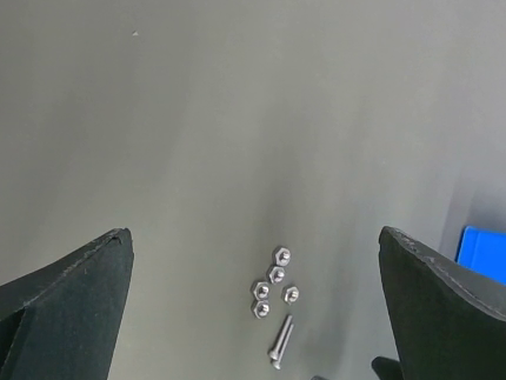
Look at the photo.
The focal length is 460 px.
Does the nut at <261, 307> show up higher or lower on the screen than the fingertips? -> The nut at <261, 307> is lower in the picture.
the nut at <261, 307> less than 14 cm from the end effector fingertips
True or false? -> false
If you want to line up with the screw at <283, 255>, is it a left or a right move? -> To center on the screw at <283, 255>, the arm must translate right.
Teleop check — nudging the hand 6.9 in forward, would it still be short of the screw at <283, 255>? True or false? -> false
